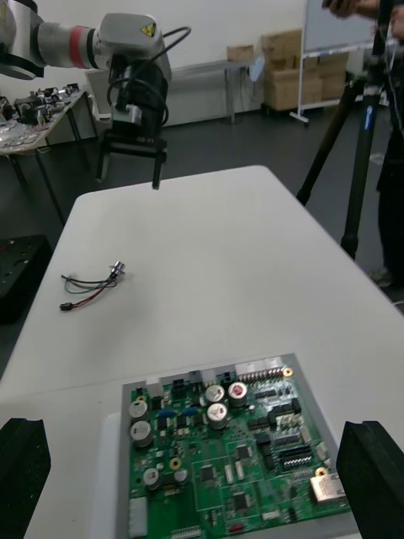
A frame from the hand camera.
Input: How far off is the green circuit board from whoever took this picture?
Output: The camera is 27.6 cm from the green circuit board.
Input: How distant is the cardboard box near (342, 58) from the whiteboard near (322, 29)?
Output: Around 74.0 cm.
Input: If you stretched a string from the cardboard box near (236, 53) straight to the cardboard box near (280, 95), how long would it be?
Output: About 86.7 cm.
